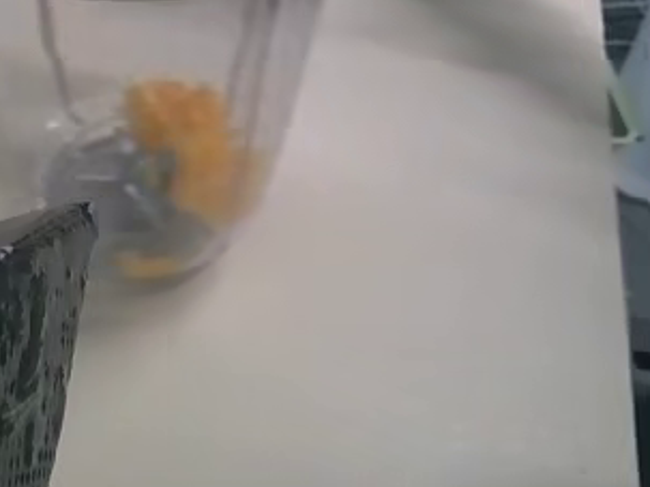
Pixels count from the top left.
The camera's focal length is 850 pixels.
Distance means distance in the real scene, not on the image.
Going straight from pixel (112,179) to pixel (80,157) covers 0.5 inches.
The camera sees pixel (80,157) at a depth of 9.6 inches.
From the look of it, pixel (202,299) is 13.0 inches from the camera.
